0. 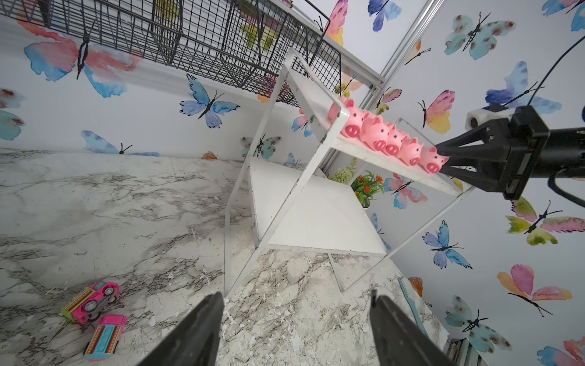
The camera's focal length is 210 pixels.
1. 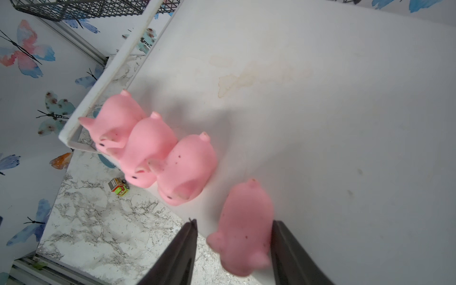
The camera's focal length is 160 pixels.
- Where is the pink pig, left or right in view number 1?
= left
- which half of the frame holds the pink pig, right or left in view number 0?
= right
